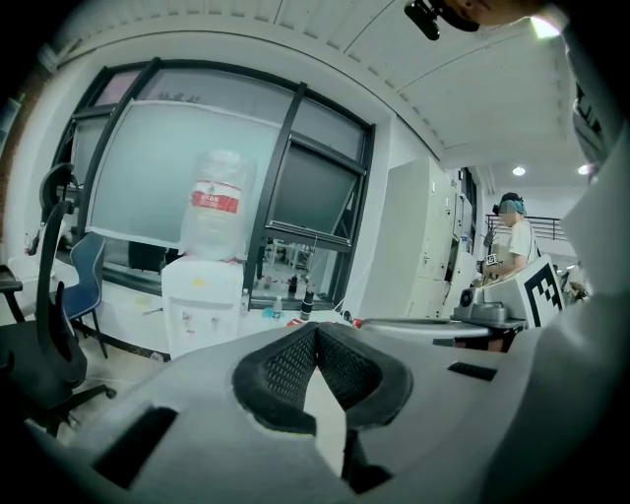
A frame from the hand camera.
Q: Along the viewing direction, how far away is pixel (357, 296)? [cm] Digits only.
A: 129.1
Q: Along the viewing direction, how far away is pixel (320, 236)? [cm] Digits only.
A: 130.3
Q: Along the viewing direction, how far away is pixel (222, 213)? [cm] Digits only.
A: 48.3
